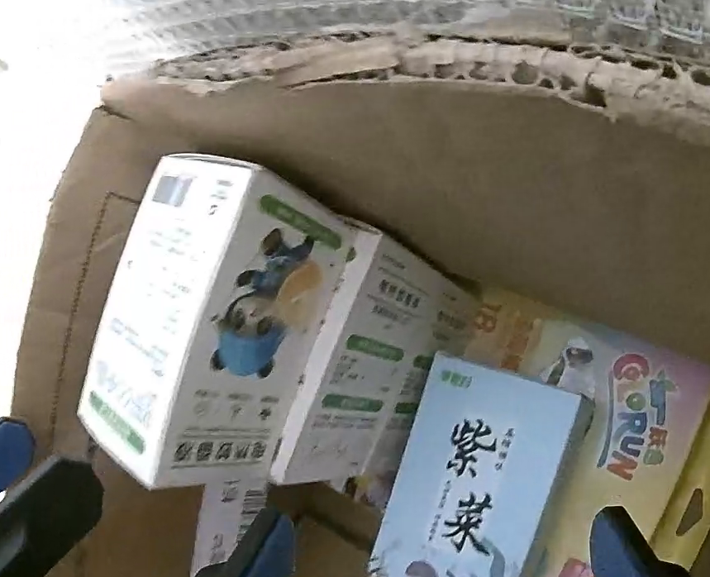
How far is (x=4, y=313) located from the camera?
1.032ft

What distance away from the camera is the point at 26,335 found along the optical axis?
6.20 inches

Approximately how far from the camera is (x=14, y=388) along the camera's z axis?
6.16 inches

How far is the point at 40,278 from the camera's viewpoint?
0.521ft

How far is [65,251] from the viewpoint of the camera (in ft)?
0.538
